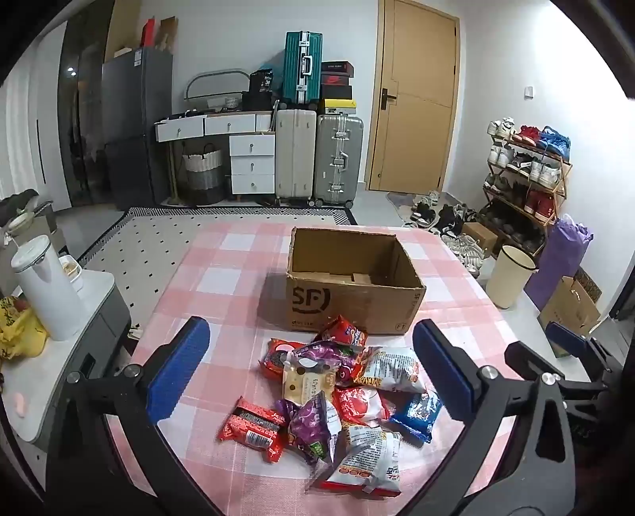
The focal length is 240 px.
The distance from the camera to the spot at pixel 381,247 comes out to 0.49 metres.
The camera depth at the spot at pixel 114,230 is 1.57 metres.
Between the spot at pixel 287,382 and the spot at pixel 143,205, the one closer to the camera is the spot at pixel 287,382.
